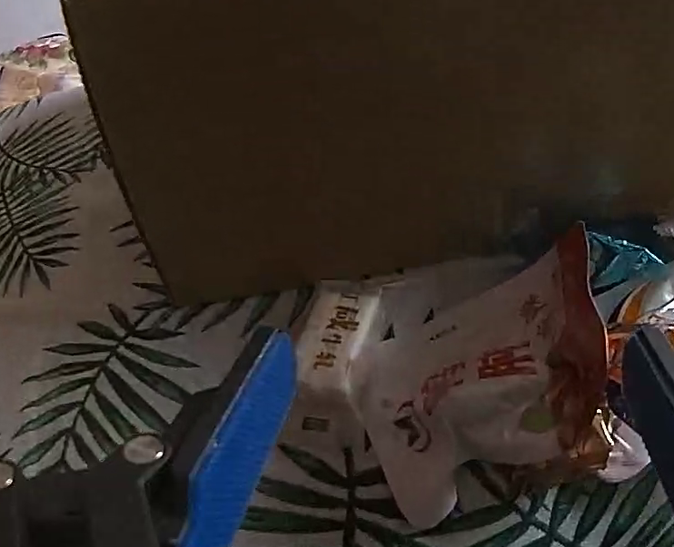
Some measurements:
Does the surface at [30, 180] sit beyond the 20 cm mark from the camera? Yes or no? Yes
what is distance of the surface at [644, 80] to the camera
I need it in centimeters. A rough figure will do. I'd estimate 15 cm.
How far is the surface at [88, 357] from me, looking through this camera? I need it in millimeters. It's roughly 195 mm from the lens.
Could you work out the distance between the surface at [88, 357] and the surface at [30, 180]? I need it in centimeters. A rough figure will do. I'd say 14 cm.
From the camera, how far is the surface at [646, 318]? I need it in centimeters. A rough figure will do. The surface at [646, 318] sits about 17 cm away.
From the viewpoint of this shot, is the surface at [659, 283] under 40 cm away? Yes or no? Yes
